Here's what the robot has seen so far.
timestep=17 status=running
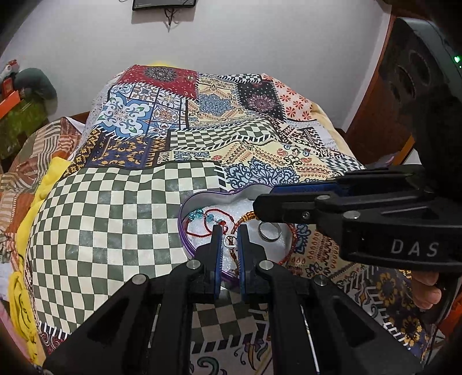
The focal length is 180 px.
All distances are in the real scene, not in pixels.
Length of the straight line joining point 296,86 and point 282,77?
188 millimetres.
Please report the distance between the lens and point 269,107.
533 millimetres.
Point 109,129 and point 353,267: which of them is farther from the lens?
Point 109,129.
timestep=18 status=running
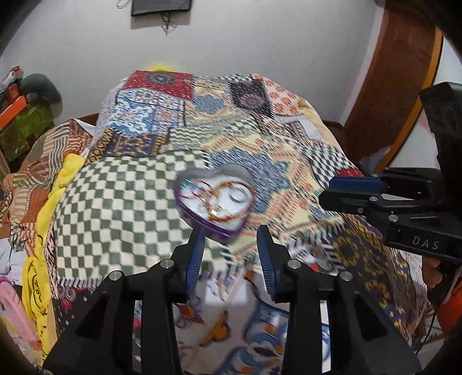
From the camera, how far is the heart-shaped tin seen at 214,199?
212 millimetres.
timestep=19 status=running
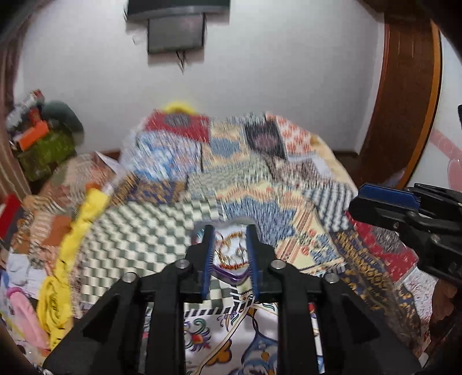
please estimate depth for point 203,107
1300 millimetres.
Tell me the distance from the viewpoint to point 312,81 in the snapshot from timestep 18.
1405 millimetres.
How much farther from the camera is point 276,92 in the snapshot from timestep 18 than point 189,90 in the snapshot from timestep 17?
155 millimetres.
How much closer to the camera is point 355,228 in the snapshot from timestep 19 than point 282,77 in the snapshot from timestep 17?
964 millimetres.
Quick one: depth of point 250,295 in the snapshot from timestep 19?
191 millimetres.
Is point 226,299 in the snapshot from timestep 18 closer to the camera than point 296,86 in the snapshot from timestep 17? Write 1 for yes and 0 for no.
1
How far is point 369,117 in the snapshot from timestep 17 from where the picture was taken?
1389 millimetres.
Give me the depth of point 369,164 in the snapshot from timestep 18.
1239 millimetres.
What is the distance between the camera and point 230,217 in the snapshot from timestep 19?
266 millimetres.
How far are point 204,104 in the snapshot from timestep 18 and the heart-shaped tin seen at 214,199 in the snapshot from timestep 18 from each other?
436 millimetres.
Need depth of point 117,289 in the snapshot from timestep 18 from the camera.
55 millimetres.
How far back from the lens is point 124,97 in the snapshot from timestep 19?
1069 millimetres.
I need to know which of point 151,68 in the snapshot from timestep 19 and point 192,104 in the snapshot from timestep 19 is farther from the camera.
Point 192,104 in the snapshot from timestep 19.
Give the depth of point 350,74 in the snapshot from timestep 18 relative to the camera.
1354 millimetres.
